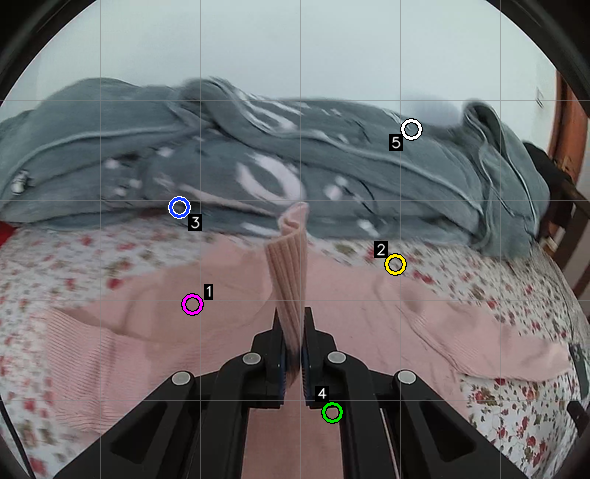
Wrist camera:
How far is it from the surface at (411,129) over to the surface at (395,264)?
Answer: 431 millimetres
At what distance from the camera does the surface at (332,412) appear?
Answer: 144 millimetres
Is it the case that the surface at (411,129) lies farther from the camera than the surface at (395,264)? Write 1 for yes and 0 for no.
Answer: 1
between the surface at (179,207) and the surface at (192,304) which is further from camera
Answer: The surface at (179,207)
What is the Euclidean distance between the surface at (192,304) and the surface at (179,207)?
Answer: 184 millimetres
